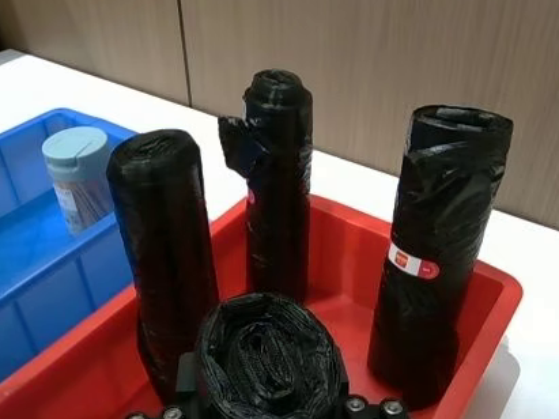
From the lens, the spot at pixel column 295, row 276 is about 0.356m away.
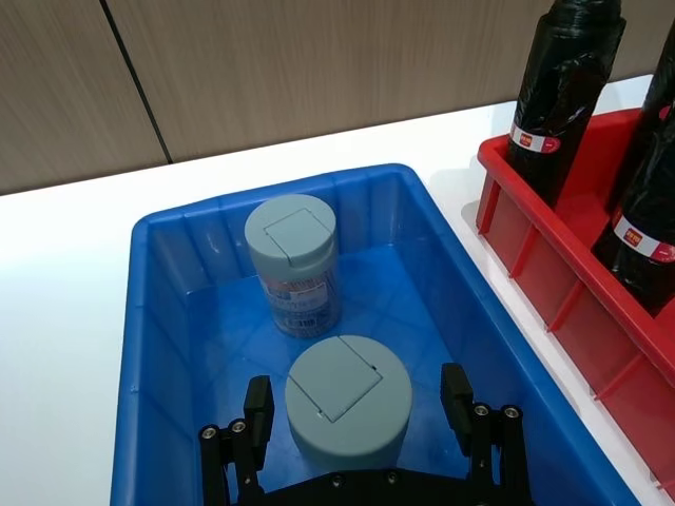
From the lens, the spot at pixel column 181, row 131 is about 0.391m away.
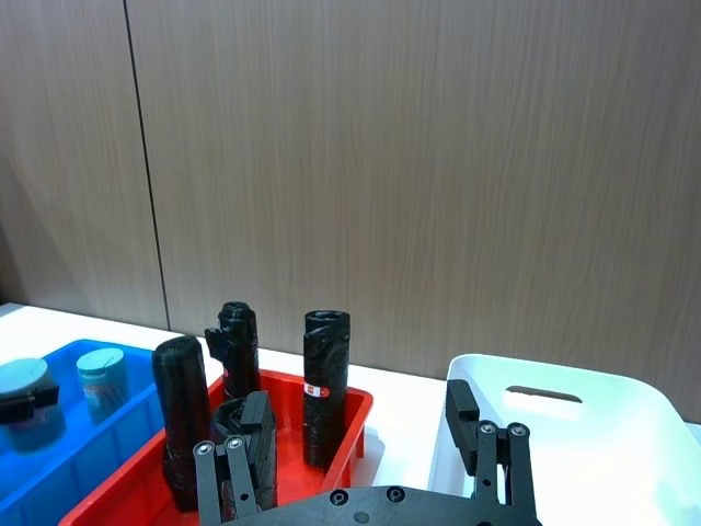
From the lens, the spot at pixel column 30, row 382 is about 0.380m away.
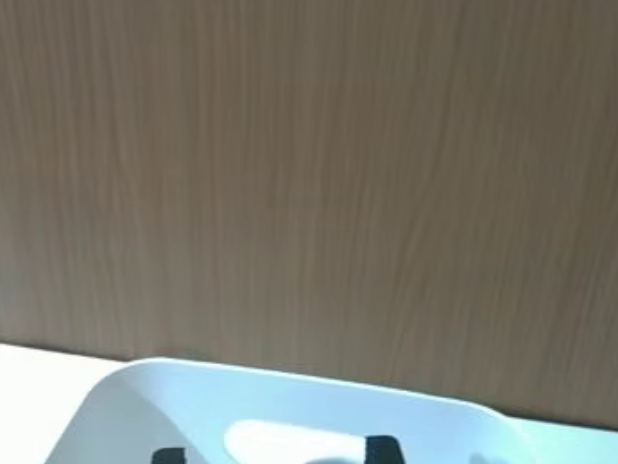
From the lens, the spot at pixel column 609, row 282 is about 0.413m away.
